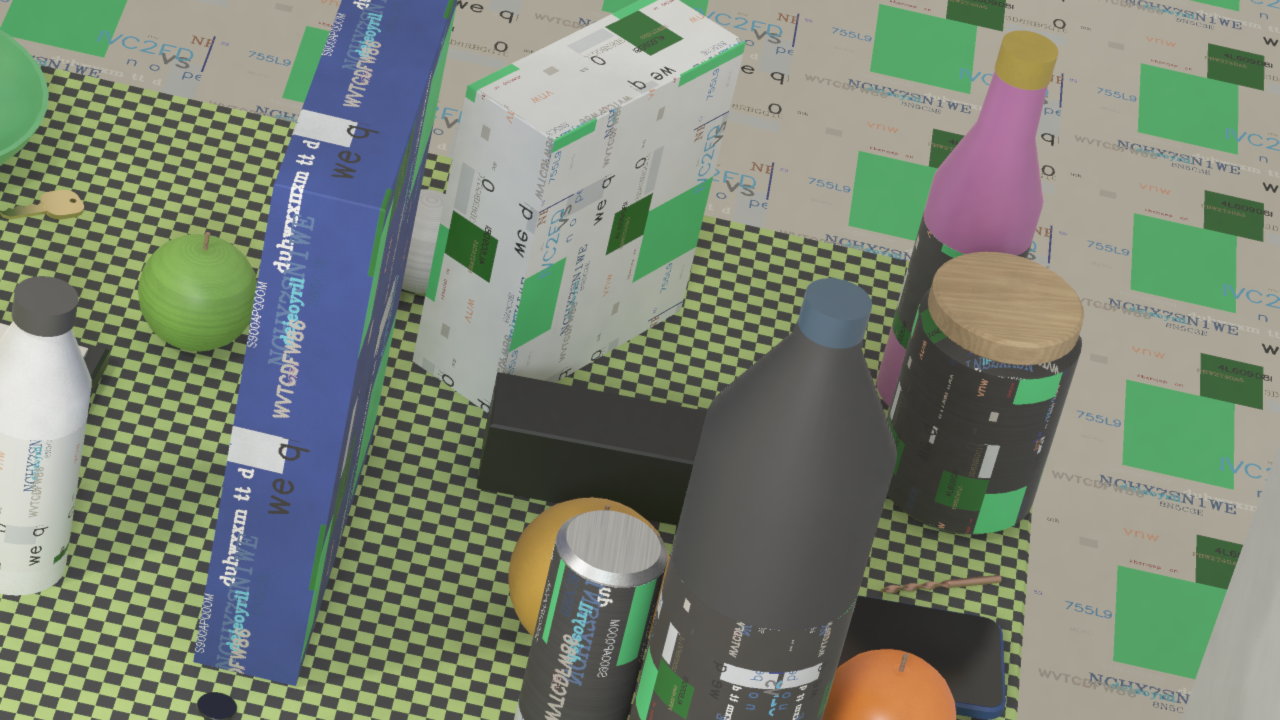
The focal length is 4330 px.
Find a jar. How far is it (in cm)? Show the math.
Pixel: (982, 391)
Endpoints: (942, 530), (1020, 257)
Size in the image = sqrt((1020 - 942)**2 + (530 - 257)**2) = 284 px
Physical size ~ 14.9 cm
Depth = focal length * physical size / size in the image = 4330 * 14.9 / 284 = 227.2 cm
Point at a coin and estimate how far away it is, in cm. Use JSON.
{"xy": [216, 706], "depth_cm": 207.6}
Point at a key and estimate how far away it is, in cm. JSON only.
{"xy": [50, 206], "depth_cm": 236.4}
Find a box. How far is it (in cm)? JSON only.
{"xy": [576, 197], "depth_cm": 223.7}
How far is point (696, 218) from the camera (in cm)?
235.7
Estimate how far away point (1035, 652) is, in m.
3.24
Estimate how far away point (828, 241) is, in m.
3.61
